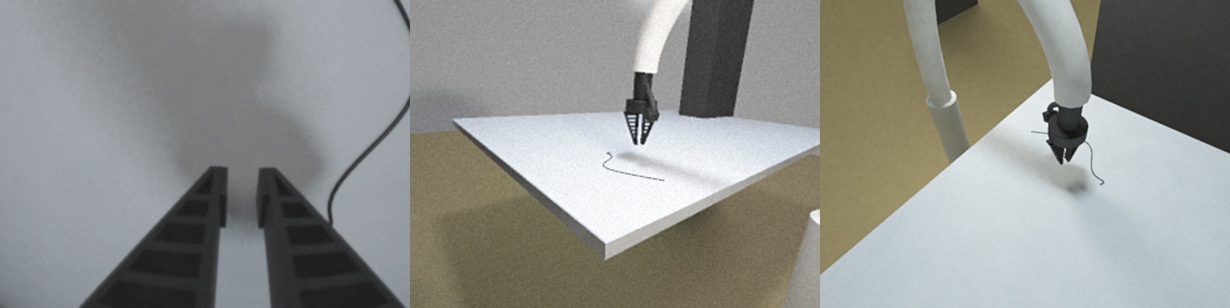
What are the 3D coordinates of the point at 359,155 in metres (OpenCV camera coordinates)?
(0.096, 0.001, 0.127)

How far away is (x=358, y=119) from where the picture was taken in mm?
116

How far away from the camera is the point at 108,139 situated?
0.144m

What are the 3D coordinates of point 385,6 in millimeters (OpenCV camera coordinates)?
(92, -79, 82)

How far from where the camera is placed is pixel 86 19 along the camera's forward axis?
0.109m

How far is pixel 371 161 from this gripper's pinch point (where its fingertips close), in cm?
9.8

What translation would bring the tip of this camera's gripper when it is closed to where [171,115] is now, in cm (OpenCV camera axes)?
(-3.4, -3.3, 3.8)

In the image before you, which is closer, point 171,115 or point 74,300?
point 171,115

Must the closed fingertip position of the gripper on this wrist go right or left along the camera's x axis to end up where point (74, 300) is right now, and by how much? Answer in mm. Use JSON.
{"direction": "left", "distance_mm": 246}

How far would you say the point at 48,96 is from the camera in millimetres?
135

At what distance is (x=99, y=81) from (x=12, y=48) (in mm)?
84

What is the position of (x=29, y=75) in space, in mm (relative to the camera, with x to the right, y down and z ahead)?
(-124, -53, 129)

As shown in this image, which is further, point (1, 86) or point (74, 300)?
point (74, 300)

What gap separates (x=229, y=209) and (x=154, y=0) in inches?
5.38

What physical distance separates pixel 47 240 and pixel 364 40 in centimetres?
33.9

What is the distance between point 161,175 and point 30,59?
12.3 cm

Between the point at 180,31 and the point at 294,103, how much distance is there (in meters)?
0.071

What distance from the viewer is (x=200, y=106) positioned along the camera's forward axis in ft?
0.415

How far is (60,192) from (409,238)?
0.326 meters

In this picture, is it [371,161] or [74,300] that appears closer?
[371,161]

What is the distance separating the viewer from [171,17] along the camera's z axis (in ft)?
0.344

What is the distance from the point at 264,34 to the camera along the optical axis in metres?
0.103

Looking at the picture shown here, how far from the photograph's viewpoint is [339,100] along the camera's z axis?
11.3 centimetres

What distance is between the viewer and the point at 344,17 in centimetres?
9.1
